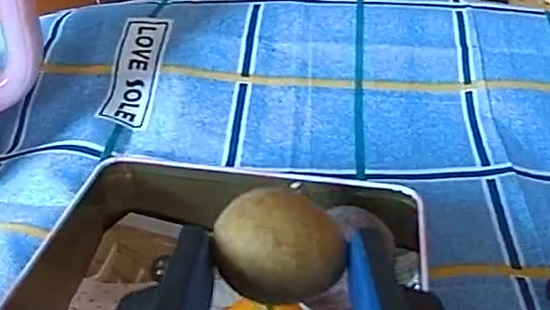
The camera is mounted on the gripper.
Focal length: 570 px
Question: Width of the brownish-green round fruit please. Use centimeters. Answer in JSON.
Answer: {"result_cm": 2.8}

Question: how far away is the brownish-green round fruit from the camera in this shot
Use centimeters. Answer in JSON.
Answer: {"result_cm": 11.3}

